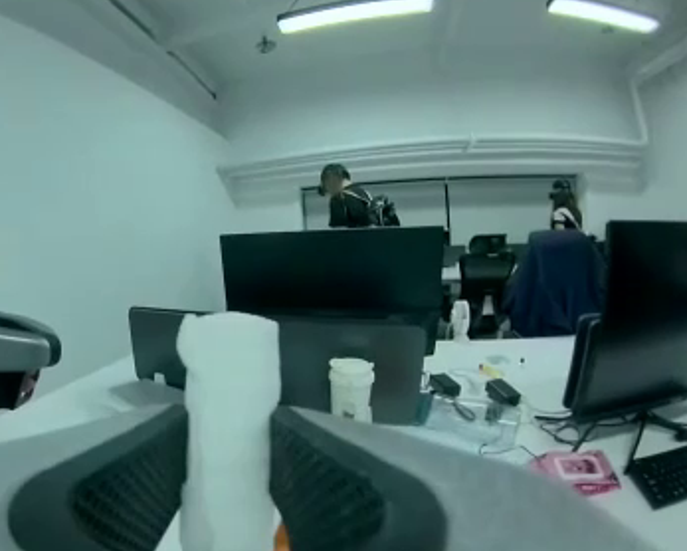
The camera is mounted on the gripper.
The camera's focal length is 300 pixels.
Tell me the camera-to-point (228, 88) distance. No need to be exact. Roughly 340 centimetres from the viewpoint.
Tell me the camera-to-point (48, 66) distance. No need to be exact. Roughly 92 centimetres from the viewpoint.
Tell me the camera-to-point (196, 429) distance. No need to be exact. Roughly 9 centimetres from the viewpoint.
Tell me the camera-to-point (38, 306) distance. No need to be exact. Roughly 98 centimetres from the viewpoint.
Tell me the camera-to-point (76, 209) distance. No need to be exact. Roughly 123 centimetres from the viewpoint.
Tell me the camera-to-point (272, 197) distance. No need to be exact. Roughly 375 centimetres from the viewpoint.
